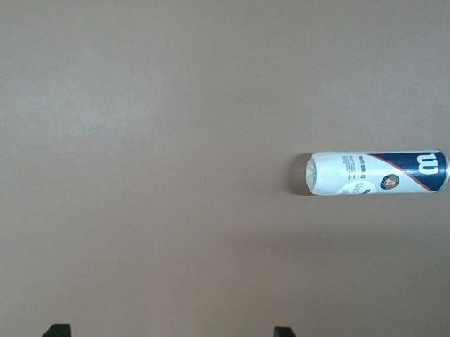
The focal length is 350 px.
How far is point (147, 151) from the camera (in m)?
0.62
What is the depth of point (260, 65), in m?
0.59
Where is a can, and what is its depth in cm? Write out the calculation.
Position in the image: (399, 172)
Opposite edges: (306, 174), (449, 171)
Apparent size = √((449 − 306)² + (174 − 171)²) = 143 px
True size ≈ 22.3 cm
Distance from the camera = focal length × true size ÷ apparent size = 350 × 22.3 ÷ 143 = 54.6 cm
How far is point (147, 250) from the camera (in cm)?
66.3
